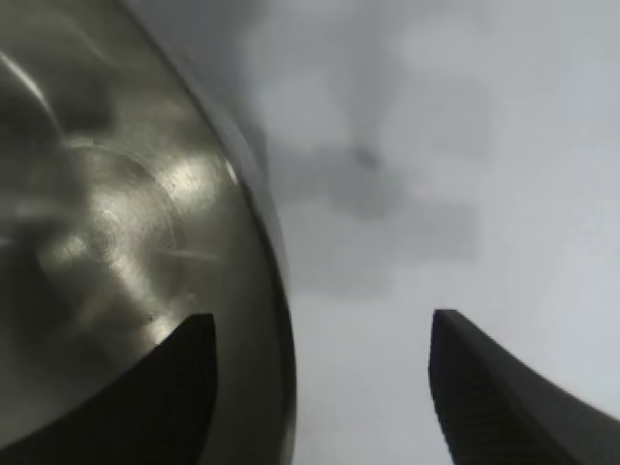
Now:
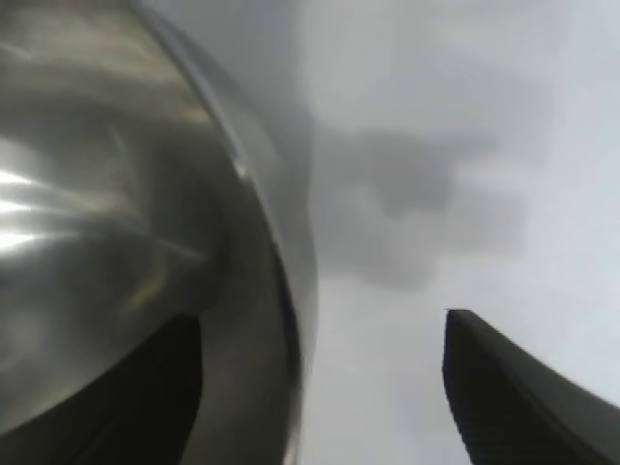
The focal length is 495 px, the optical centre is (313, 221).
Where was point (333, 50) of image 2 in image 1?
out of view
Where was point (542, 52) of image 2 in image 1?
out of view
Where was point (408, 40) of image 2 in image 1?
out of view
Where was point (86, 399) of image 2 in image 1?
on the gripper
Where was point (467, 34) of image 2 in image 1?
out of view
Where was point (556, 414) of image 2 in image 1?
on the gripper
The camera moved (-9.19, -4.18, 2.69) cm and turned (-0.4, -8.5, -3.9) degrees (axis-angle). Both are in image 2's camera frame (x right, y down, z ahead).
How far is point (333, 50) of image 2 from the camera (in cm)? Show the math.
Match in image 1: out of view, so can't triangulate
Depth by eye: about 20.3 cm
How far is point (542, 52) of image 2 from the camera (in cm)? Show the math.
Match in image 1: out of view, so can't triangulate
Depth by eye: about 18.0 cm
